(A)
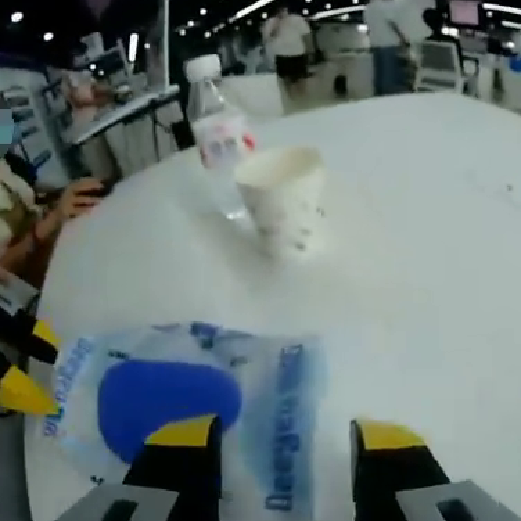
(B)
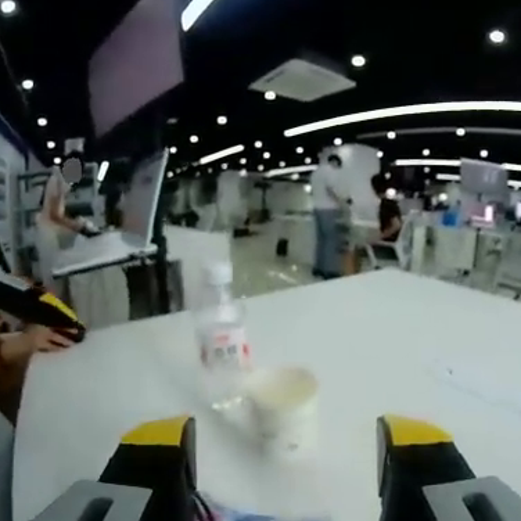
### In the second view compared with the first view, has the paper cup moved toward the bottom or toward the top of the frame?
toward the bottom

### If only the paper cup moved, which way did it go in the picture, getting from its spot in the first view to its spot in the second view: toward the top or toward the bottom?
toward the bottom

